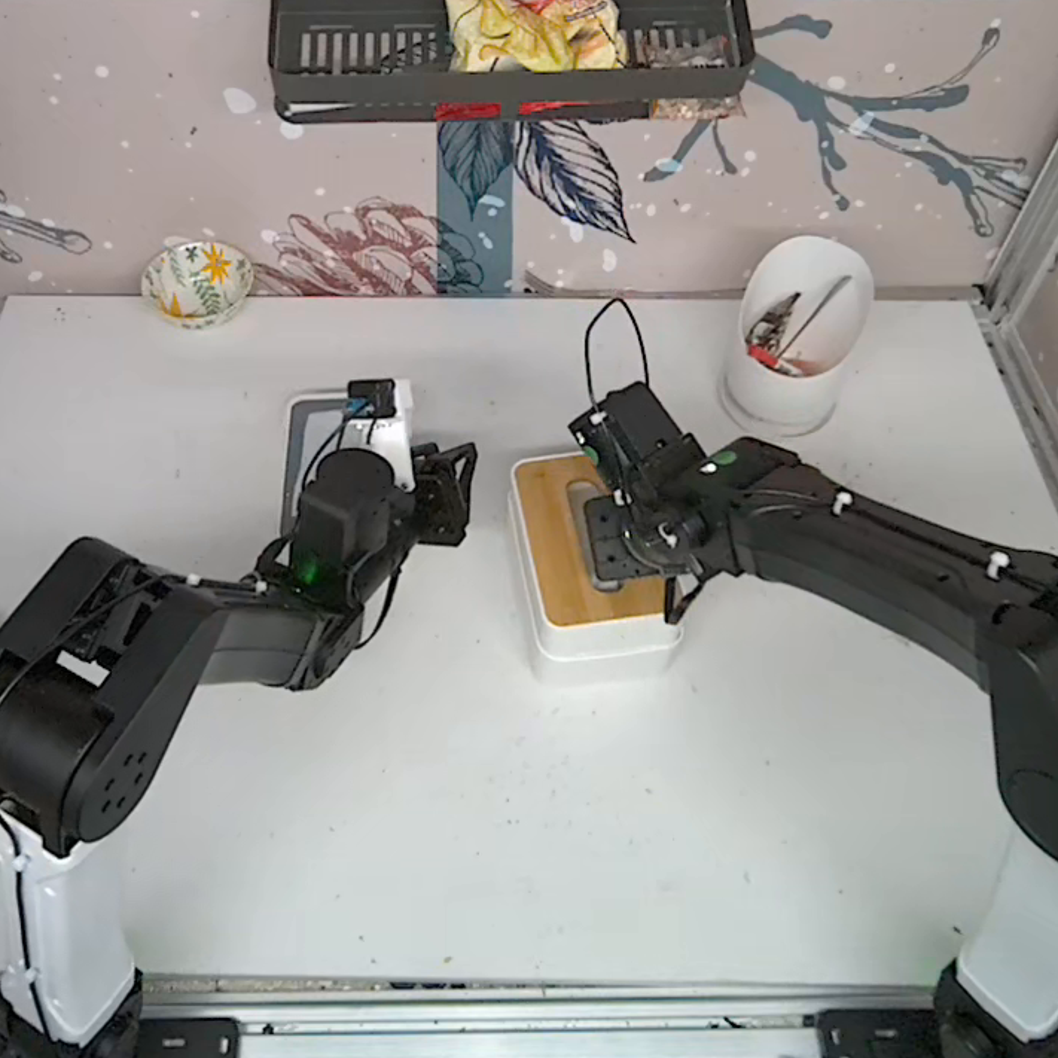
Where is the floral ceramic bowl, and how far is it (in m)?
(194, 283), 1.223 m
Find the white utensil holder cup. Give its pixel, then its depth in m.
(807, 308), 1.057 m
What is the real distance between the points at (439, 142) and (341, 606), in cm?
56.1
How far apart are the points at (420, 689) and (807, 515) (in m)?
0.426
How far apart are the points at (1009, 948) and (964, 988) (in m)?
0.063
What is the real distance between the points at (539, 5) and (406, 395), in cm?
33.1
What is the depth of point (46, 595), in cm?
54.7
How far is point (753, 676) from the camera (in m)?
0.927
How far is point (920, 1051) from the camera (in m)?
0.745
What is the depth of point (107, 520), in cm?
104.9
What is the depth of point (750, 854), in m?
0.843
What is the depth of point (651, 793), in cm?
87.7
